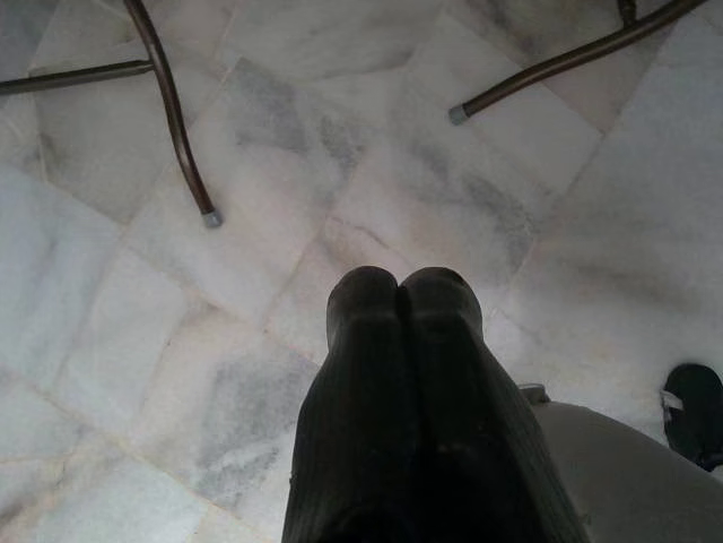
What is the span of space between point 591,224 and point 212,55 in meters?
0.62

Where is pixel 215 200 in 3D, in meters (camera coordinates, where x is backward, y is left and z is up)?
(-0.675, 0.222, 0.104)

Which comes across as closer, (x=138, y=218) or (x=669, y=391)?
(x=669, y=391)

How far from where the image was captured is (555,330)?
0.60 metres

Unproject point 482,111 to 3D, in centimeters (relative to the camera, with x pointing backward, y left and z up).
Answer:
(-64.7, -16.9, 22.8)

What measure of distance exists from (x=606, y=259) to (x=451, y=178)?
0.23 meters

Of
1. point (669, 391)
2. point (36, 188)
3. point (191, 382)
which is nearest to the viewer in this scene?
point (669, 391)

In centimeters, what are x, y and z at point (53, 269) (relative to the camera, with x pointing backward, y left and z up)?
(-69.5, 48.0, 0.2)

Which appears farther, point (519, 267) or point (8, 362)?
point (8, 362)

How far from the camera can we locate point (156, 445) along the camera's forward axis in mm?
645

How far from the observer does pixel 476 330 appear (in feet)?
0.26

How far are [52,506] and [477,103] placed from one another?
0.83m

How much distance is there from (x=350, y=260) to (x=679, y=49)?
547mm

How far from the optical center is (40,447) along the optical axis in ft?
2.18

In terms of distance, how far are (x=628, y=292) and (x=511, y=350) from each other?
0.567 ft

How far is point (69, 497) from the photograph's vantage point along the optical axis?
0.65 m

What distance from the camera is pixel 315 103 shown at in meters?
0.68

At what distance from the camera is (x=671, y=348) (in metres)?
0.58

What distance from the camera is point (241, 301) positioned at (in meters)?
0.65

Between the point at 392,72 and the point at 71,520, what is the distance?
2.618 feet

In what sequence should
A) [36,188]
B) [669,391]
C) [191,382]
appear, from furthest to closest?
[36,188] → [191,382] → [669,391]

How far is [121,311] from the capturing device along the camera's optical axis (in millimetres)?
674
